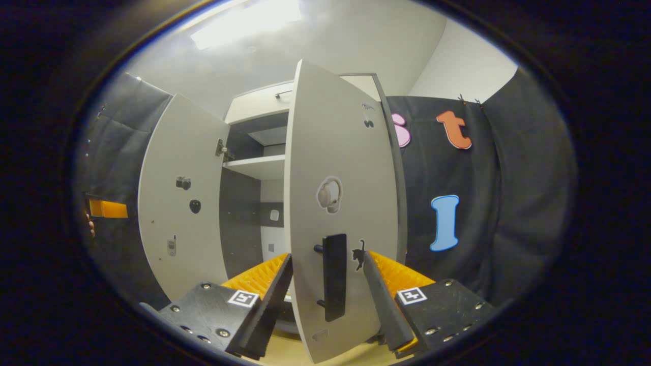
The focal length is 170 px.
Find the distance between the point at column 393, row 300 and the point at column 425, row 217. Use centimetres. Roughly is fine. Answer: 74cm
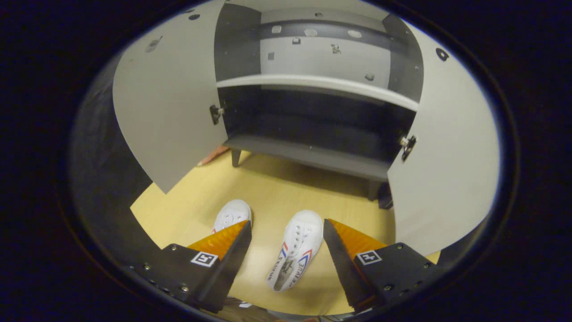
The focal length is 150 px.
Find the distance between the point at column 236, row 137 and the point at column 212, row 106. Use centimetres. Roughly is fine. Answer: 15cm
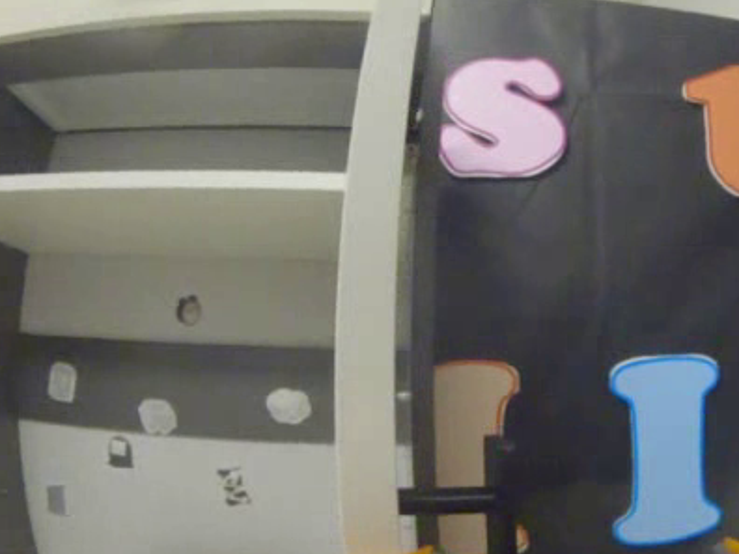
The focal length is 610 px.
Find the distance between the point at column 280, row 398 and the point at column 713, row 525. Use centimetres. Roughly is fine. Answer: 63cm
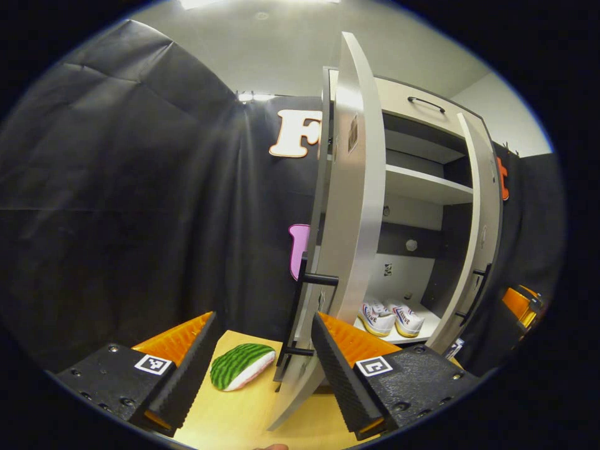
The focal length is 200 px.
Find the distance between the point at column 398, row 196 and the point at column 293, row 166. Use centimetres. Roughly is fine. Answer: 40cm
